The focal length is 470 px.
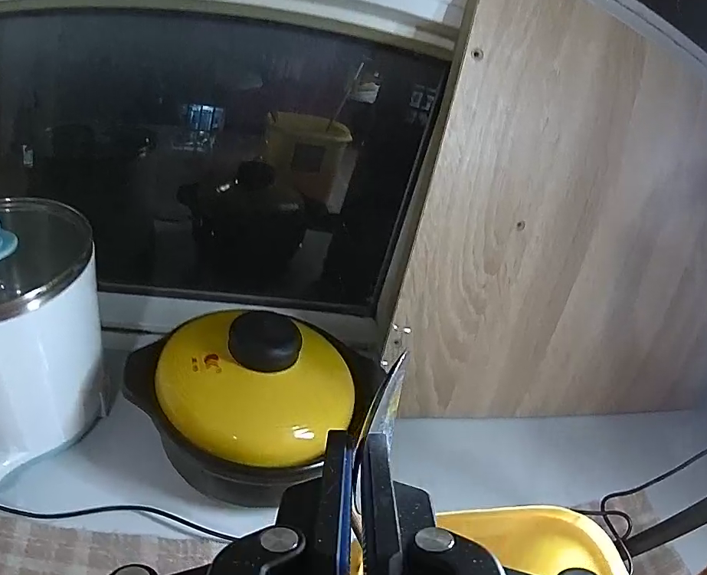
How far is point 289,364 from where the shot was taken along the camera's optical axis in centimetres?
30.9

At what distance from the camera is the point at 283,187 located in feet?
1.445

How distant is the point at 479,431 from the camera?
18.19 inches

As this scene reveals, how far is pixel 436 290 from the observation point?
38.1 centimetres

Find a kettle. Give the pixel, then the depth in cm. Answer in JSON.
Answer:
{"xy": [0, 332], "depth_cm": 22.2}

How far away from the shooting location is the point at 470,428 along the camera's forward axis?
461 millimetres

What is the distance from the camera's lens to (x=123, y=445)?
0.334 meters

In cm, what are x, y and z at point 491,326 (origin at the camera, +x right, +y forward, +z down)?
(12.5, 41.3, 3.4)

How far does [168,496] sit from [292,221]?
0.916 ft

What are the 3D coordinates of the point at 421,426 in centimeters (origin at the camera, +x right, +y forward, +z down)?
(6.8, 44.9, 13.7)

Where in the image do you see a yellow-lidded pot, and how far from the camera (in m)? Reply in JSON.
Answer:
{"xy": [252, 387], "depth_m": 0.293}

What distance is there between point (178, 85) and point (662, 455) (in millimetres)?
688

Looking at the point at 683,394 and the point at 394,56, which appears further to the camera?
the point at 683,394

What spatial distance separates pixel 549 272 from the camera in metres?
0.404

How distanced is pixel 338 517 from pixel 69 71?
42.3 centimetres

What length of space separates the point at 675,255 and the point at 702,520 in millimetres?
299

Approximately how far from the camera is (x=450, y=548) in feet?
0.250

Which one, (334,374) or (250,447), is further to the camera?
(334,374)

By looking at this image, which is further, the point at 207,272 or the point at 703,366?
the point at 703,366
